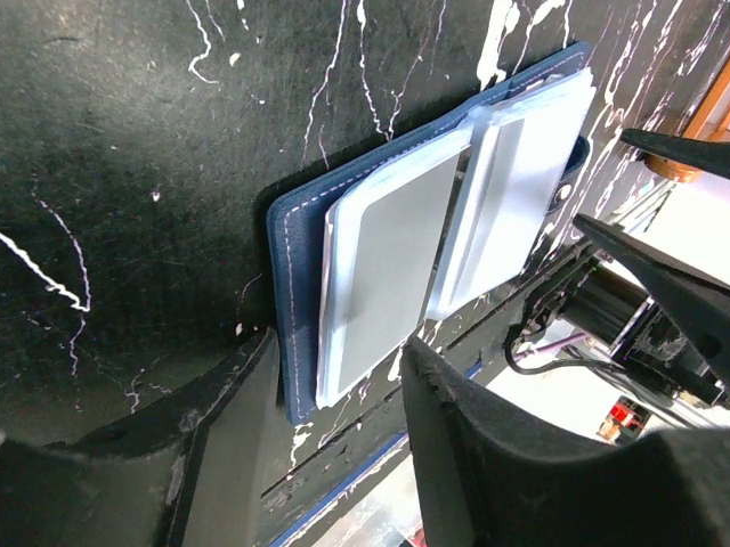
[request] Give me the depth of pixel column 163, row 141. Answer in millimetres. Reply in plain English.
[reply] Along the camera's viewing axis, pixel column 163, row 141 is 87 millimetres out.
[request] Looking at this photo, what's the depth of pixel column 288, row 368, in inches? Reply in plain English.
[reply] Measured from the camera, pixel column 288, row 368 is 6.1 inches away.
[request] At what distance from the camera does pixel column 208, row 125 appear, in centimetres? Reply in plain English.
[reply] Measured from the camera, pixel column 208, row 125 is 9.3 centimetres away.
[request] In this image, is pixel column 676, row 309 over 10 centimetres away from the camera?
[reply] Yes.
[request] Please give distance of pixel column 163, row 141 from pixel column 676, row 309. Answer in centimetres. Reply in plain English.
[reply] A straight line from pixel column 163, row 141 to pixel column 676, row 309 would be 17.9 centimetres long.
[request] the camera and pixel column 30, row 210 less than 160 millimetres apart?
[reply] Yes.
